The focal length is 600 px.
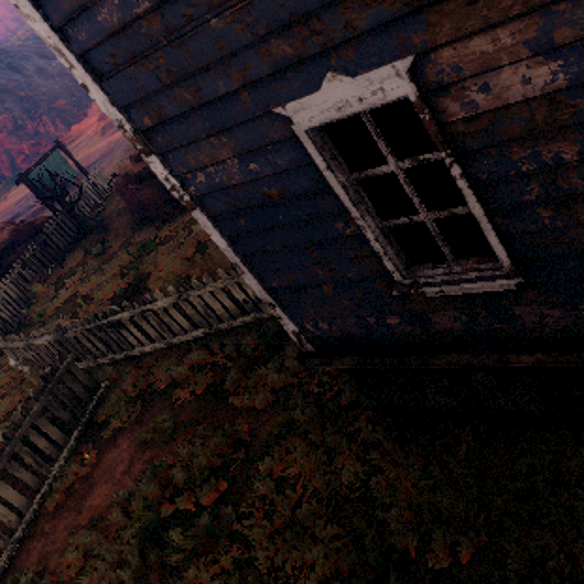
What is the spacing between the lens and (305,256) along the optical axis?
15.7 ft

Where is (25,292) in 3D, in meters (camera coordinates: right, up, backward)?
(-6.74, 0.14, -16.77)

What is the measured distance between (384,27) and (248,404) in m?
5.63

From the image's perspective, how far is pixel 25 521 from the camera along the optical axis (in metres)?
8.67

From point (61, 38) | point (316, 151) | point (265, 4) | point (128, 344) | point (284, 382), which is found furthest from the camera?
point (128, 344)

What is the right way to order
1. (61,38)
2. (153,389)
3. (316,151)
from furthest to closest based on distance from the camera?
(153,389), (61,38), (316,151)

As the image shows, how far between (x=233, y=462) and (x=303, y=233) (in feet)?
11.5

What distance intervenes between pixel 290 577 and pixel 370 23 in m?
4.73

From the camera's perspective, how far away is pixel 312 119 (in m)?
3.63

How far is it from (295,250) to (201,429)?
3.86 metres

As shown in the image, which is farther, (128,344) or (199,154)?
(128,344)

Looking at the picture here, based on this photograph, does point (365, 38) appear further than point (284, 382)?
No

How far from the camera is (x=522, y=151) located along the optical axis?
3.10 metres

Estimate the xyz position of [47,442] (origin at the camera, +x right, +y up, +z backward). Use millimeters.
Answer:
(-3339, -2028, -9343)

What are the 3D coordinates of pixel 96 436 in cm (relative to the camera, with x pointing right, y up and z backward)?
(-277, -204, -964)

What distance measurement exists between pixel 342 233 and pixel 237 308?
16.5 feet

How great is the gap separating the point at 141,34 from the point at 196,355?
6.09 meters

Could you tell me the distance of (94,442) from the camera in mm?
9522

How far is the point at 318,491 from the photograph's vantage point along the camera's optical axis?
618 centimetres

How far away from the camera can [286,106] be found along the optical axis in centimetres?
368

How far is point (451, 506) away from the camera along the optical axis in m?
5.05

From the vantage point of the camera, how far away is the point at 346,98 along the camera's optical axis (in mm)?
3399

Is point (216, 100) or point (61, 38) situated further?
point (61, 38)
